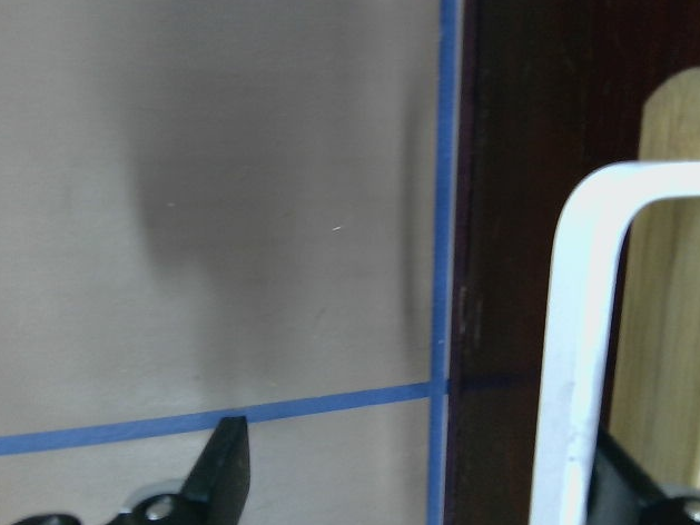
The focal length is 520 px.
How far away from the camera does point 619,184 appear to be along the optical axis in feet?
0.441

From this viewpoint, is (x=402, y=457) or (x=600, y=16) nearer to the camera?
(x=600, y=16)

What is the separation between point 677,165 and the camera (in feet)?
0.441

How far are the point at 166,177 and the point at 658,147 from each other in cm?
20.0

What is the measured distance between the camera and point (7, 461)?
0.256 meters

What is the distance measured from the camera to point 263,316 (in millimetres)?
273

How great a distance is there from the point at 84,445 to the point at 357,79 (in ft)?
0.753

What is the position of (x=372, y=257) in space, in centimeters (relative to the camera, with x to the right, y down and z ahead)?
(1.2, -0.3, 28.2)

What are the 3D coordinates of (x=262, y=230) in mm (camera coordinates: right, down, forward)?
(-44, -16, 262)

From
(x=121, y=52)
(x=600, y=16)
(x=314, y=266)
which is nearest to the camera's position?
(x=600, y=16)

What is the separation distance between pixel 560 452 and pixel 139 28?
0.229 m

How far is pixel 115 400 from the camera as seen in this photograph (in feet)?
0.864

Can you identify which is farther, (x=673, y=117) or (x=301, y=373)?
(x=301, y=373)

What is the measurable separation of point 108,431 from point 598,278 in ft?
0.798

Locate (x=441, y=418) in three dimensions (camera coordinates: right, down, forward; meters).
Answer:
(0.055, 0.094, 0.313)

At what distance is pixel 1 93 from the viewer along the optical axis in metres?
0.219

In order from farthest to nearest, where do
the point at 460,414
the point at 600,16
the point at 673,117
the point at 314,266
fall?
the point at 460,414
the point at 314,266
the point at 600,16
the point at 673,117

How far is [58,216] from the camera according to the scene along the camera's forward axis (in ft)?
0.774

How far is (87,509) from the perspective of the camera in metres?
0.274

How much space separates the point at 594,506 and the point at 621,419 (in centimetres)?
5.1

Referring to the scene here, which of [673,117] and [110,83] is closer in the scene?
[673,117]

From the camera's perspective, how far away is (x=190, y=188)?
0.248 meters

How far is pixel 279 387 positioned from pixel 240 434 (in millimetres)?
159
